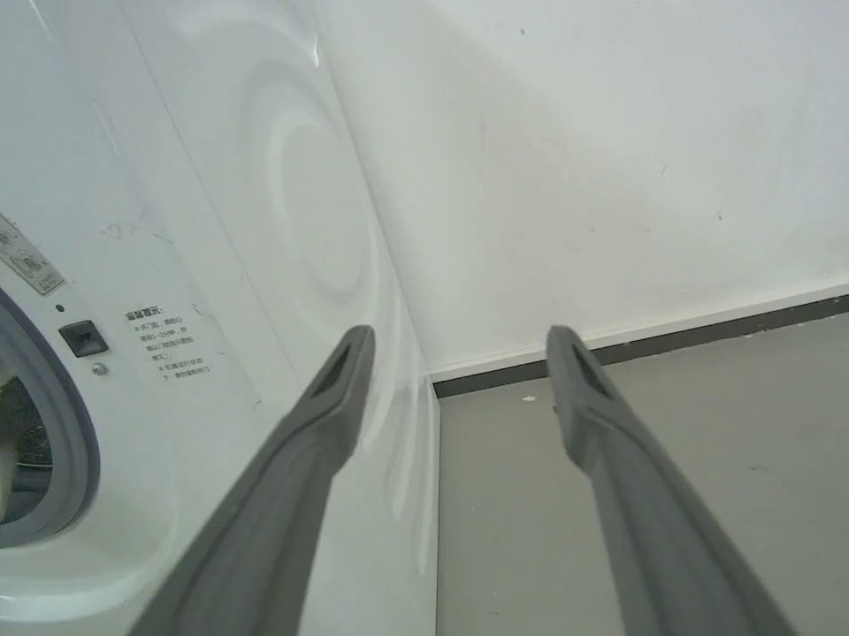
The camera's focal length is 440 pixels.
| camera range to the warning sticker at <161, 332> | 241 mm |
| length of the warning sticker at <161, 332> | 45 mm |
